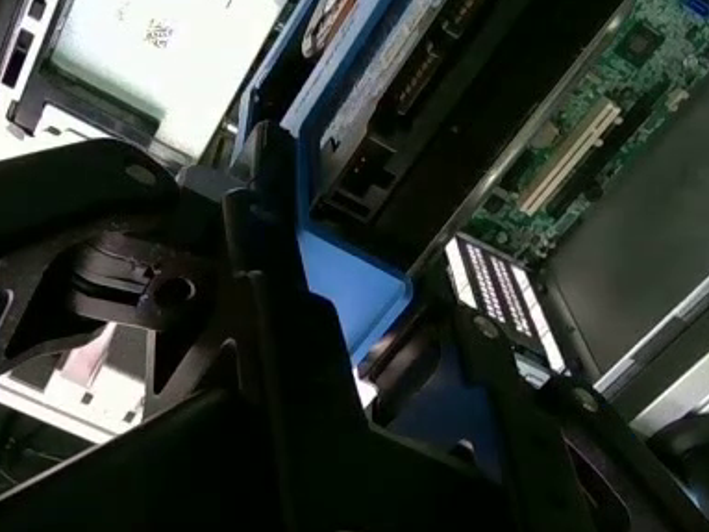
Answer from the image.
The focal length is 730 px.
How far away does the disk at pixel [463, 15] sit from the point where this was shot? Answer in centimetres.
=> 12.6cm
Pick the nearer of point [15, 458] and point [650, 336].
=> point [650, 336]
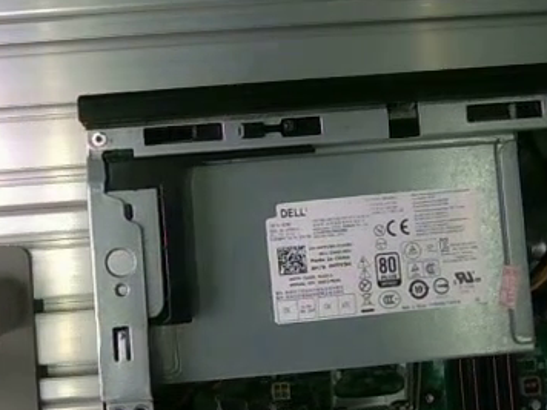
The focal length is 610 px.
How far away does point [361, 307] sit from the point where this was shot? Answer in centimetres.
=> 22.2cm
Pick the nearer of point [504, 9] and the black computer case at pixel [389, 97].
=> the black computer case at pixel [389, 97]
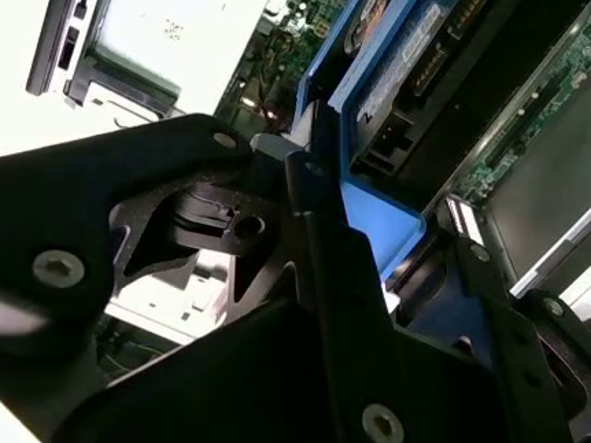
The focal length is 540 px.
How far away does point [224, 250] sit from the point where this was shot? Answer in centimetres.
=> 11.2cm
Pick the nearer of the blue rail at pixel [383, 221] and point [59, 381].
=> point [59, 381]
